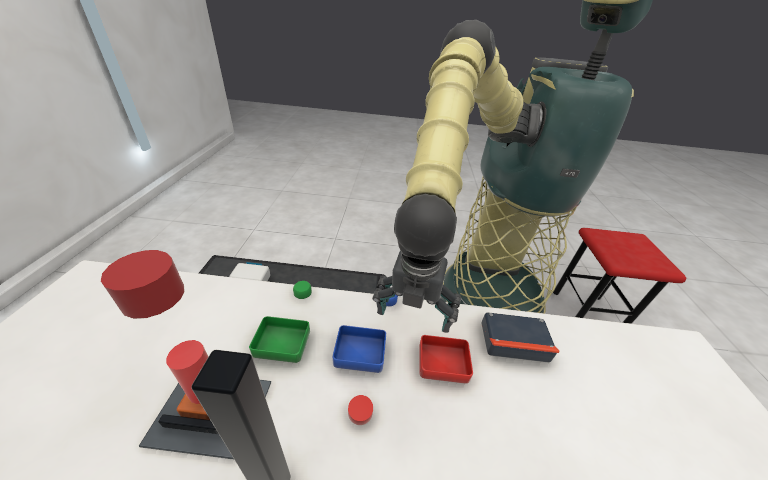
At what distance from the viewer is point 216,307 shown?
779 millimetres

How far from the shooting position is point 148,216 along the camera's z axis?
7.534 ft

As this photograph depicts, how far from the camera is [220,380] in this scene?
0.28 meters

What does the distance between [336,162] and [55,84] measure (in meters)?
2.05

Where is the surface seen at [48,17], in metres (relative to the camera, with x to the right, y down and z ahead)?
(-1.840, -1.220, 1.701)

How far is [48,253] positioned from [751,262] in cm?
485.1

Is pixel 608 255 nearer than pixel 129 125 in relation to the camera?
Yes

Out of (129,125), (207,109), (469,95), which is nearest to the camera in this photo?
(469,95)

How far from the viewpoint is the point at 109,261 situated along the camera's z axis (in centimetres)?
190.5

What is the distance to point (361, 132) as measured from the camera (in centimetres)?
409.5

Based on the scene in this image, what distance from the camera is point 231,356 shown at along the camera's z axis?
296mm

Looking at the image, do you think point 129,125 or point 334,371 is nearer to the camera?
point 334,371

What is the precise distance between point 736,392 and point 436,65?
0.97 m

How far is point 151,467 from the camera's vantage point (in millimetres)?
514

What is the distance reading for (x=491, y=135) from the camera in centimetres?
112.5

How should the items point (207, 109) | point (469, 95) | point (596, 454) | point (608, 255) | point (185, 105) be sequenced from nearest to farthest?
point (469, 95) < point (596, 454) < point (608, 255) < point (185, 105) < point (207, 109)

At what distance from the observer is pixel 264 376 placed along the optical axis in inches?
25.55

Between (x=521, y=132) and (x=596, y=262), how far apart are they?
168.1 centimetres

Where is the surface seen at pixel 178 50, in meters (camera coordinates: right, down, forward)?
(-1.772, -1.634, 2.675)

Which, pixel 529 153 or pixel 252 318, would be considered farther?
pixel 529 153

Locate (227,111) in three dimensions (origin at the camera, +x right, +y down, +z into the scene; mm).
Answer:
(-1773, -1456, 3515)

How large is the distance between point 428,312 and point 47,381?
80.9 centimetres

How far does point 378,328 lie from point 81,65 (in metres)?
2.52
